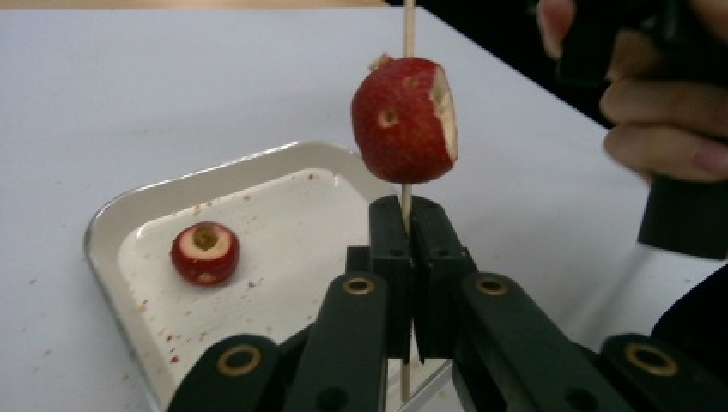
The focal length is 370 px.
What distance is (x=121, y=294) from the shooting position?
0.508 ft

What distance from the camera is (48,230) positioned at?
0.568ft

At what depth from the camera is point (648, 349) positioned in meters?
0.06

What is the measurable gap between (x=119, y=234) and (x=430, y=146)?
16.5 centimetres

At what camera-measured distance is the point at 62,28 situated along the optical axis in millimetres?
287

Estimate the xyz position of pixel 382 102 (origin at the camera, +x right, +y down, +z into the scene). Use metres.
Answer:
(0.003, -0.020, 0.073)

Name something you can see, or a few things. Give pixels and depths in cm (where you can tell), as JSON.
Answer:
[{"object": "red cored fruit", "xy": [404, 121], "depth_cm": 7.2}, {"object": "white tray", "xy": [284, 224], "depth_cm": 20.7}, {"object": "thin wooden skewer", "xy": [409, 26]}]

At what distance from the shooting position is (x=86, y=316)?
15.2 centimetres

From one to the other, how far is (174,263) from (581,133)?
0.40 m

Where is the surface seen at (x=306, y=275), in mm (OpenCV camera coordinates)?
(-29, 35, 188)

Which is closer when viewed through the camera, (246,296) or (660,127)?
(660,127)

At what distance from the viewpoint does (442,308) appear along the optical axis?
7.2 centimetres

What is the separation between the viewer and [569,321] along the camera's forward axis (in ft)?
0.70

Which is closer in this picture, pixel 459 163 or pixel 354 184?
pixel 354 184

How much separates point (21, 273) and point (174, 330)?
0.07 m

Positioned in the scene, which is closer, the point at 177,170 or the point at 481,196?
the point at 177,170

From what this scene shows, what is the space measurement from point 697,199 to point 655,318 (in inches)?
6.11

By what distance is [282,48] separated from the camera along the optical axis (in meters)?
0.35
